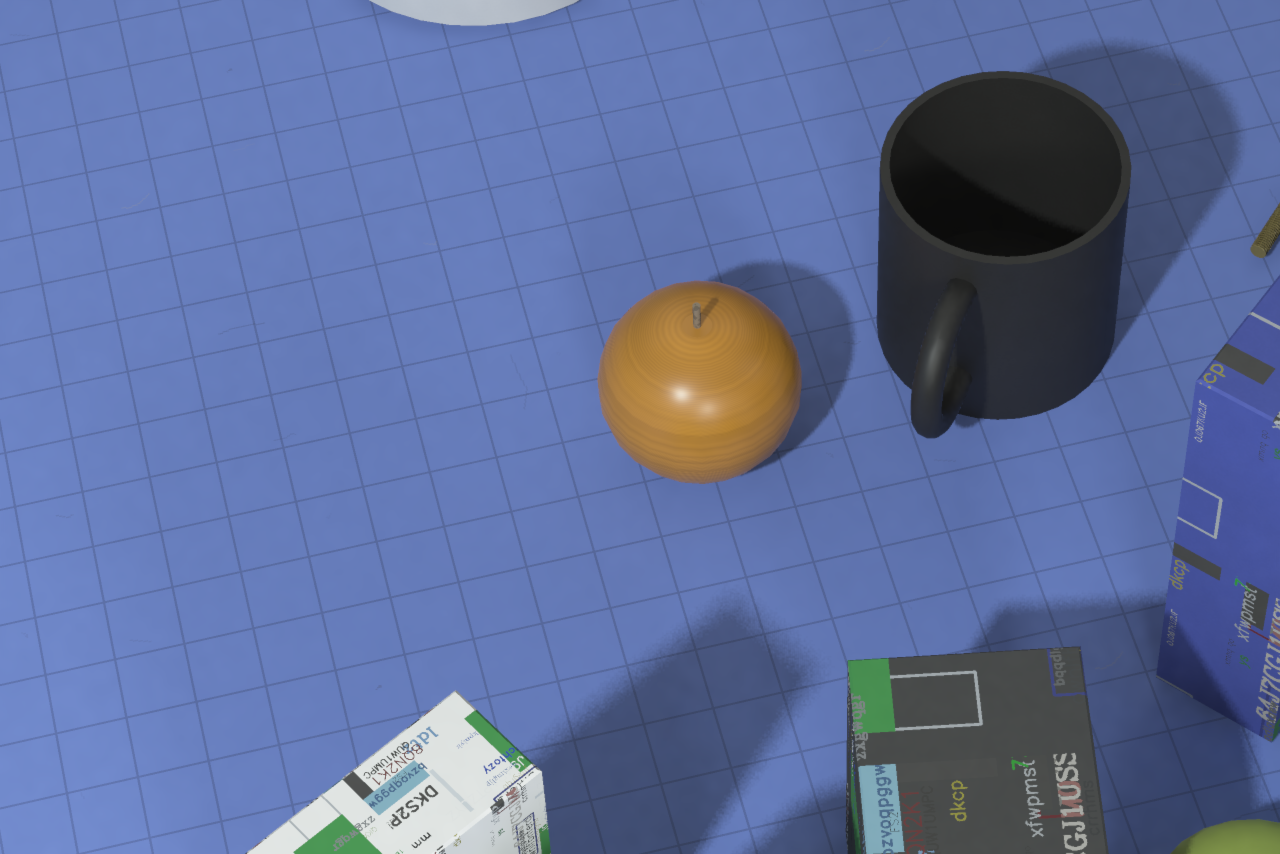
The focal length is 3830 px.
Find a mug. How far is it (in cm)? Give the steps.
Position in the image: (1003, 200)
Edges: (1000, 419), (1007, 71)
Size in pixels = √((1007 - 1000)² + (419 - 71)²) = 348 px
Actual size ≈ 11.3 cm
Distance from the camera = focal length · actual size / size in pixels = 3830 · 11.3 / 348 = 124.4 cm
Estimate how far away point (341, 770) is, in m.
1.18
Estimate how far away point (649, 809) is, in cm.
117.0
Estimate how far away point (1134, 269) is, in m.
1.28
